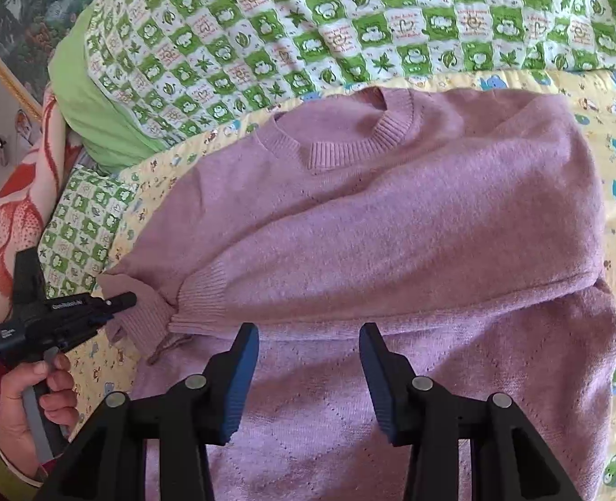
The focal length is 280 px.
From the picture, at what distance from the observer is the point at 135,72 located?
32.4cm

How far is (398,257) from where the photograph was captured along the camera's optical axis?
0.203 metres

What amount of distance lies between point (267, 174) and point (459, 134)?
0.653 ft

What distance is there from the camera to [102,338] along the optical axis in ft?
1.272

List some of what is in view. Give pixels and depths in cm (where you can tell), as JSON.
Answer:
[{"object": "cuffs", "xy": [202, 290], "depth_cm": 25.4}, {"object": "green-and-white checked blanket", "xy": [356, 17]}, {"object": "lime pillow", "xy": [88, 99]}, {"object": "mauve knitted sweater", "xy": [401, 240], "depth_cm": 20.7}]

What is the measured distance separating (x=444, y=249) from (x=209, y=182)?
0.905ft

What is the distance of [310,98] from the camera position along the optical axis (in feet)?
1.081

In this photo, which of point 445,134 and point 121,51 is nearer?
point 445,134

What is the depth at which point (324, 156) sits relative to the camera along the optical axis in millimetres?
268

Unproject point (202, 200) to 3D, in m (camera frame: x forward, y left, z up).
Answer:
(0.323, 0.130, 0.062)

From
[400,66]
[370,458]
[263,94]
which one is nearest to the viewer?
[370,458]

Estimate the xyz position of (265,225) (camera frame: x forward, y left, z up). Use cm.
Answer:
(26.2, 4.0, 2.3)

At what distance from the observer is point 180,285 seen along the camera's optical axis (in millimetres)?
272

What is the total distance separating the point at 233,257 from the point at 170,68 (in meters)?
0.330

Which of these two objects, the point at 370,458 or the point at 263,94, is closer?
the point at 370,458

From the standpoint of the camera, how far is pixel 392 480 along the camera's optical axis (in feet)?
0.430

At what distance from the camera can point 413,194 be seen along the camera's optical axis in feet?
0.669

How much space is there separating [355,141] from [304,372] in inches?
8.51
